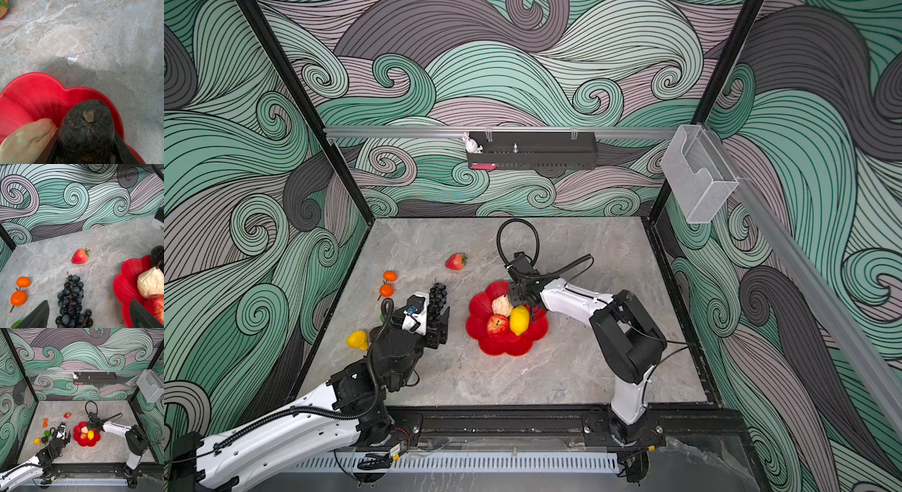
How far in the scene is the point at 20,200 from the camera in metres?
0.52

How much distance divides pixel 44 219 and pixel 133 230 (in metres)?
0.51

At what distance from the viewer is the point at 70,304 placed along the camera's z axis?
10.25 inches

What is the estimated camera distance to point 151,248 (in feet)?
1.29

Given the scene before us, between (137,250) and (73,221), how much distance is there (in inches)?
15.38

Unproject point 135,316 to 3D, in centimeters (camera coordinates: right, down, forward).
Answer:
(4.6, 5.7, 7.8)

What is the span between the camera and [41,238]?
2.131 feet

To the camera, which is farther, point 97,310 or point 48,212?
point 48,212

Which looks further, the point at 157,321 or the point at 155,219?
the point at 155,219

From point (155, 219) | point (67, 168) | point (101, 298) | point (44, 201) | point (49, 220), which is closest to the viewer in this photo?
point (155, 219)

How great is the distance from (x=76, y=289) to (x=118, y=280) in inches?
4.79

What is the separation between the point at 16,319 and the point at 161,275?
0.42 metres

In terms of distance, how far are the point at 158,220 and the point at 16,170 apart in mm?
582

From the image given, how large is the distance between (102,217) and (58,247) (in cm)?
32.6

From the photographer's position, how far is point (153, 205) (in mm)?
610

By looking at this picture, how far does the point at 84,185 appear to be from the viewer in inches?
20.09

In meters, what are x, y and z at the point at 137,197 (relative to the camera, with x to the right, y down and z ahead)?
(0.343, -0.277, 0.574)

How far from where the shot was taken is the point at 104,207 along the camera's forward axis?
583 mm

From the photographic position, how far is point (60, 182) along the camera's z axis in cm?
49.3

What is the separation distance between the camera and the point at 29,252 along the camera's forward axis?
0.55 metres

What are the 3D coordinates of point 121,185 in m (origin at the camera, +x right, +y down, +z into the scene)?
(0.224, -0.317, 0.529)

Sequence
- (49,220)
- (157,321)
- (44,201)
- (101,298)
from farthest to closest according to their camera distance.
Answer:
(49,220)
(44,201)
(101,298)
(157,321)

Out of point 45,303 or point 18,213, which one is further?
point 18,213
